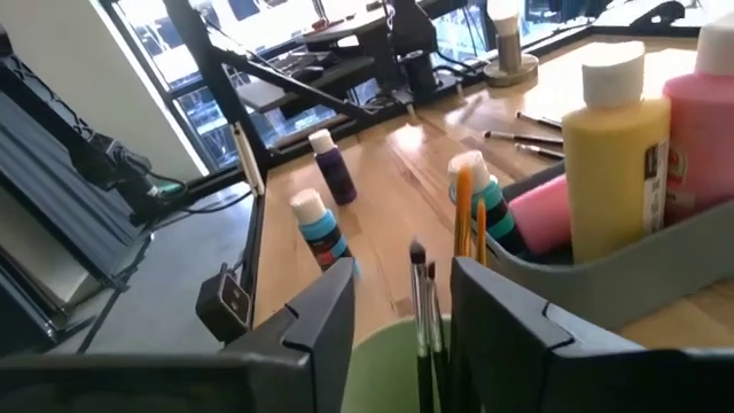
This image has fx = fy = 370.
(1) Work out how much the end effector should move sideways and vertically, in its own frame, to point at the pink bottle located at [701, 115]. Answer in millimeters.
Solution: You'd move 148 millimeters right and 34 millimeters up.
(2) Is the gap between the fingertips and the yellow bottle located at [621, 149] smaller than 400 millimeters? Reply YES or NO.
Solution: YES
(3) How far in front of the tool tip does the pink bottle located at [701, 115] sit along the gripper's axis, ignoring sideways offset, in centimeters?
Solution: 8.8 centimeters from the fingertips.
